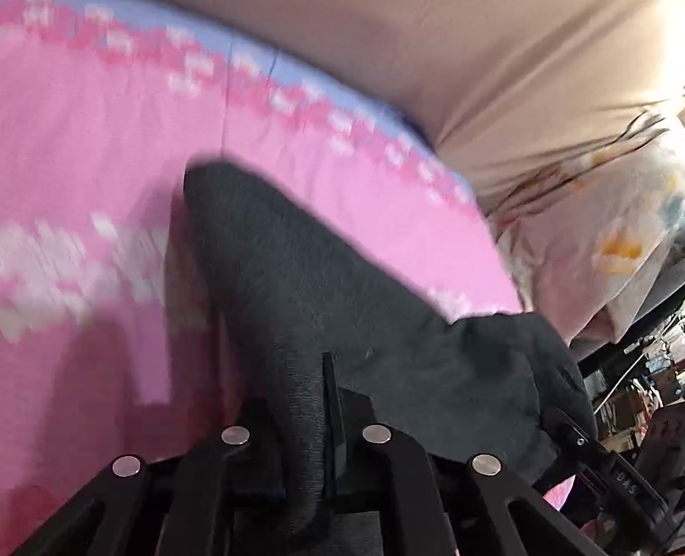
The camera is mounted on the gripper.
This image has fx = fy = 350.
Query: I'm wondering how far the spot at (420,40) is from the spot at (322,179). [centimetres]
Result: Around 29.9 cm.
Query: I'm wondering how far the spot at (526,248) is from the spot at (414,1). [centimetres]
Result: Around 53.1 cm.
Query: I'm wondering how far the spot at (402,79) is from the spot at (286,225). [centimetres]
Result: Around 46.2 cm.
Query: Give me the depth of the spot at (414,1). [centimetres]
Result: Around 34.3 cm.
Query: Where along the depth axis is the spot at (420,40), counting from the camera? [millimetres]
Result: Around 414 mm.
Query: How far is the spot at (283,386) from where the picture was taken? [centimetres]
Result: Around 10.1 cm.
